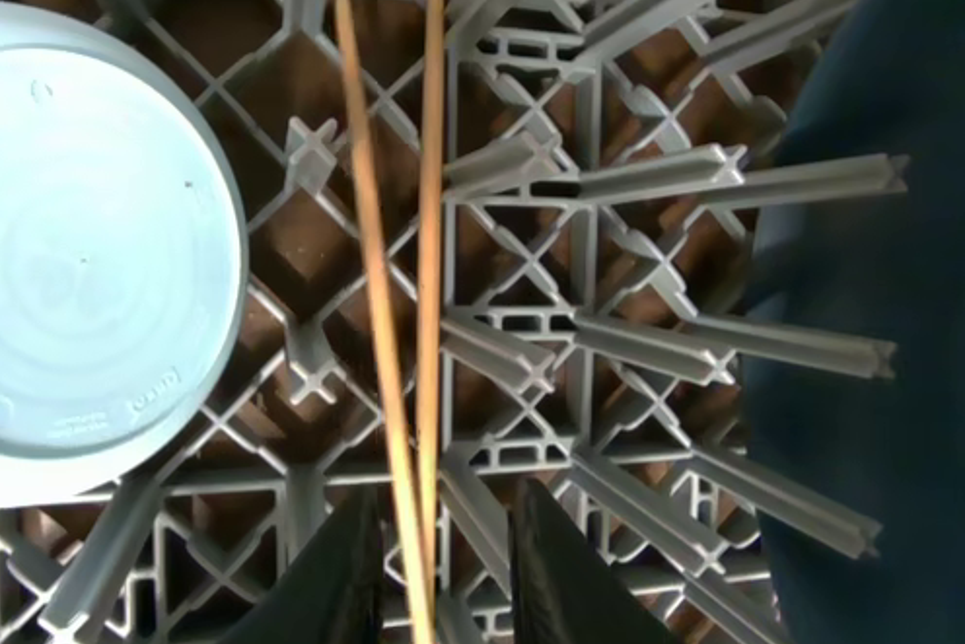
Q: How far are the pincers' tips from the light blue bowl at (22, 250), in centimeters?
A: 9.0
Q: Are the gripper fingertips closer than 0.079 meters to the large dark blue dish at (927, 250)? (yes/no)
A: No.
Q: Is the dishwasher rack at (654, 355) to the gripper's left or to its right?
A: right
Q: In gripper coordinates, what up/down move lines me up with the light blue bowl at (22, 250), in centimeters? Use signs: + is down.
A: -3.2
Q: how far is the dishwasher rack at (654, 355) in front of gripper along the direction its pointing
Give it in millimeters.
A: 94
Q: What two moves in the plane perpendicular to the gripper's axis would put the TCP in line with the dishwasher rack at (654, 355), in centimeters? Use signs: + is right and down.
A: (6.5, 2.1)
